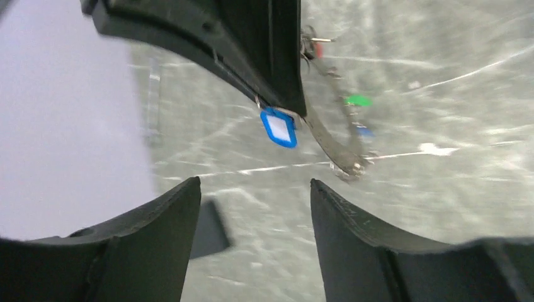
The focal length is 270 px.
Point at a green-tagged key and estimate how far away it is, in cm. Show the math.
Pixel: (356, 100)
Endpoints: (344, 100), (371, 100)
Size in pixels = 371 − 344 = 27 px
True size ≈ 3.5 cm
Distance from the camera = focal length × true size / size in pixels = 270 × 3.5 / 27 = 35.0 cm
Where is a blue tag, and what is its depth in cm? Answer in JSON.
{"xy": [279, 123], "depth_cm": 17.4}
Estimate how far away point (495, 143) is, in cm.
29.8
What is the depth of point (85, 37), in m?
0.566
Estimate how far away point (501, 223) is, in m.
0.305
